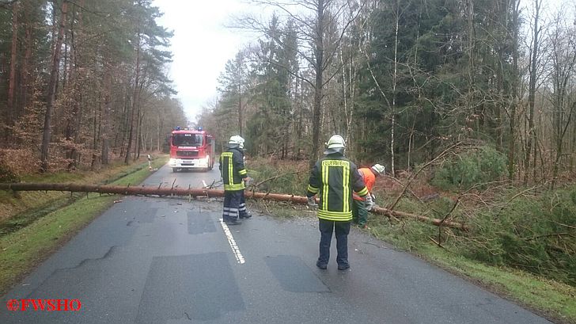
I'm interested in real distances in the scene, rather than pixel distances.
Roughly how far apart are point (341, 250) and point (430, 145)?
13.3 meters

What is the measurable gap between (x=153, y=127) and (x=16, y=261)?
223 feet

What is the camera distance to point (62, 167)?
60.2 feet

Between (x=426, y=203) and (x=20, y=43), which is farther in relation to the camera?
(x=20, y=43)

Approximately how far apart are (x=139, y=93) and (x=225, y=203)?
28.7 meters

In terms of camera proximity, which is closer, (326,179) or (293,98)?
(326,179)

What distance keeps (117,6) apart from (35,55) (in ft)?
36.8

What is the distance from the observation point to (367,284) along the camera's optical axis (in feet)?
15.6

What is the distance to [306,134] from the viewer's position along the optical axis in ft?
100

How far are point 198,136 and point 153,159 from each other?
2335cm

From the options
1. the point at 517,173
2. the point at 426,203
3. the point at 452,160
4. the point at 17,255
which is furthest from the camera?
the point at 517,173

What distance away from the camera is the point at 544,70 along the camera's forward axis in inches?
571

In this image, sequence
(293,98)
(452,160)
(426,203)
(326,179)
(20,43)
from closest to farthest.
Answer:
(326,179), (426,203), (452,160), (20,43), (293,98)

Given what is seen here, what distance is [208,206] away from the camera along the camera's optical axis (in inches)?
423

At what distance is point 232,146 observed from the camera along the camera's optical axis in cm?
835

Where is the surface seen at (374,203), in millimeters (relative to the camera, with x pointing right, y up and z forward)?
(2168, -1049, 9047)

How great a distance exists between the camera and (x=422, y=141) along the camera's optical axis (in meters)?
17.5

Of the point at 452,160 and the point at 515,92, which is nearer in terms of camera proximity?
the point at 452,160

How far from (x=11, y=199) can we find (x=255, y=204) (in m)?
7.93

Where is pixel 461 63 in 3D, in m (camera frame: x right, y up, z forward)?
(7.78, 4.39, 16.19)

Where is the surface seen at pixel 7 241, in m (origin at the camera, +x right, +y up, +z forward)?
(-6.06, -1.71, 7.81)

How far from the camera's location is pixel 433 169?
11.8 metres

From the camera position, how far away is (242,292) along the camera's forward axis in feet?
14.3
